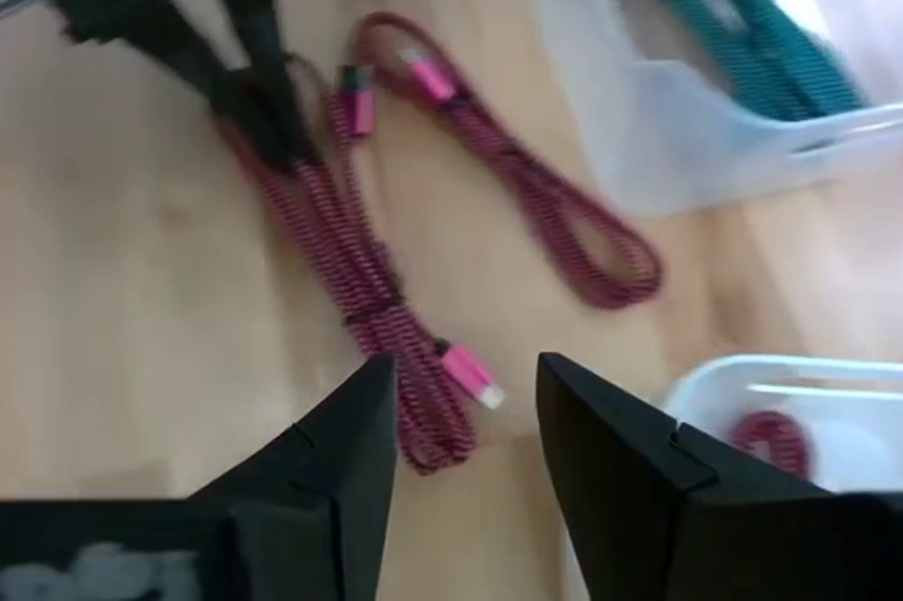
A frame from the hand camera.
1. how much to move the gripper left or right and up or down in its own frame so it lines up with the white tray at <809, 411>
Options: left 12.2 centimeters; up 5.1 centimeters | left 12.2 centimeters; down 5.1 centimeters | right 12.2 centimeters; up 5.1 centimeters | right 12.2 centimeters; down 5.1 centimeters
right 12.2 centimeters; down 5.1 centimeters
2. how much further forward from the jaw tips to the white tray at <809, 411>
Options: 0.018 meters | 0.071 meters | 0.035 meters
0.071 meters
